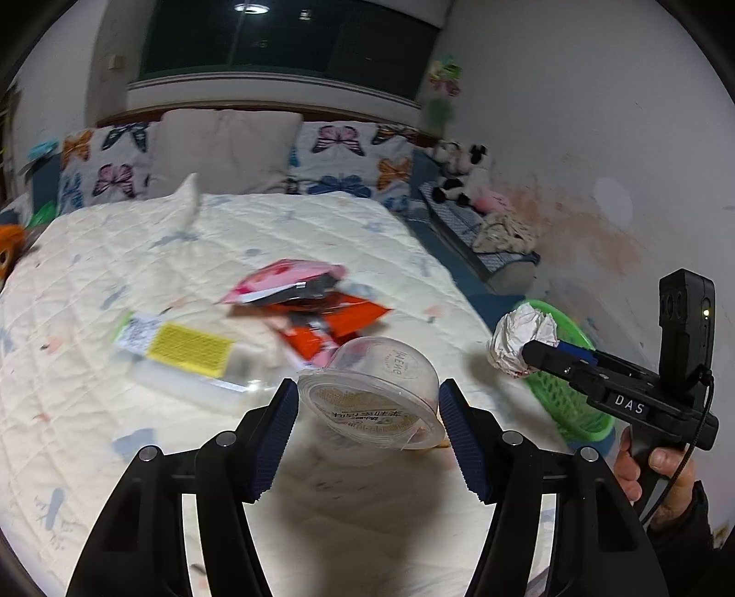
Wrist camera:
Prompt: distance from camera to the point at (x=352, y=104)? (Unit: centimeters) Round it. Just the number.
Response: 153

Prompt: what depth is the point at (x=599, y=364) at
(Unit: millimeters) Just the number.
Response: 176

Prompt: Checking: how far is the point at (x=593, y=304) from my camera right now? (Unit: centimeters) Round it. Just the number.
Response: 80

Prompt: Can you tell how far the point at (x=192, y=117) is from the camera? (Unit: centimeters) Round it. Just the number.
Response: 73

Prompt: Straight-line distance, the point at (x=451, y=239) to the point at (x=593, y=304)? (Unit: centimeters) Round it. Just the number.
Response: 70

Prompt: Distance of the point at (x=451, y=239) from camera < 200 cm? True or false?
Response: True.

